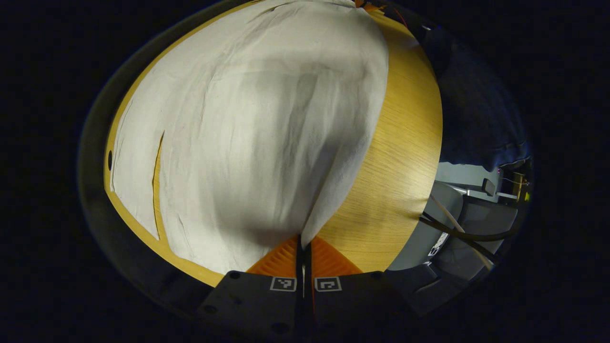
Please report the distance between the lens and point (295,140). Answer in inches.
~4.5 inches

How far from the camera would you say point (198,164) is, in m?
~0.114 metres

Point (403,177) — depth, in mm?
~126 millimetres

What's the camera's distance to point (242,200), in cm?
~12.1 centimetres

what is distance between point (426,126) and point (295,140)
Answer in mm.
~141 millimetres

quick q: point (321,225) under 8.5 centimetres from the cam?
No

